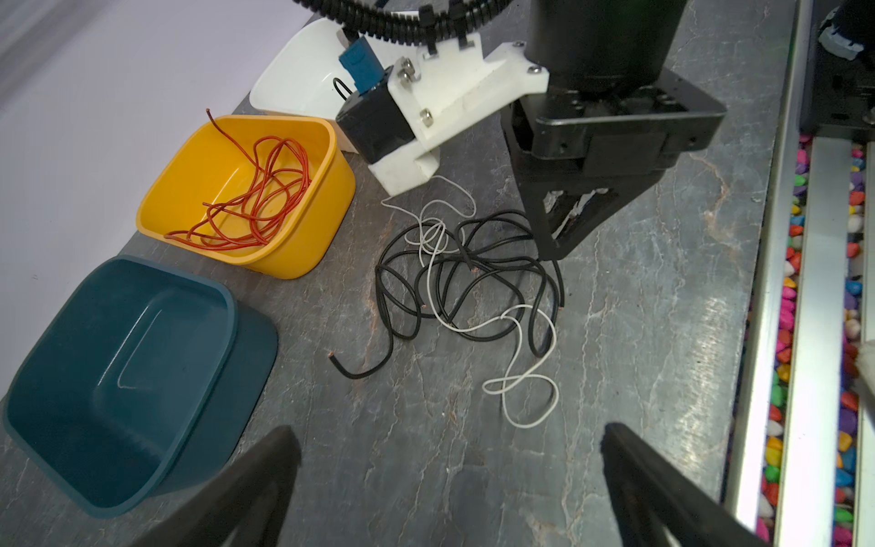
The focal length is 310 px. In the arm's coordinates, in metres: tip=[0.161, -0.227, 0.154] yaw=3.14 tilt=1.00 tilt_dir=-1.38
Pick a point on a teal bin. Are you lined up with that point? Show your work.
Teal bin: pixel (141, 379)
Where the gripper would land if lowered vertically: (499, 450)
Gap right in the picture ≈ -0.379 m
Gap up in the picture ≈ 0.069 m
Picture right, in the arm's axes = (cos(yaw), sin(yaw)) = (cos(3.14), sin(3.14)) = (-1.000, 0.002)
Picture up, in the arm's axes = (-sin(yaw), cos(yaw)) = (-0.002, -1.000)
Move = gap right × picture right + gap up × picture up = -0.379 × (-1.000, 0.002) + 0.069 × (-0.002, -1.000) = (0.379, -0.070) m
Goal = tip + move = (0.161, -0.227) + (0.379, -0.070) = (0.540, -0.297) m
Length of the move = √(0.379² + (-0.070)²) = 0.385 m
Lined up (within 0.02 m)? 0.385 ≥ 0.02, so no
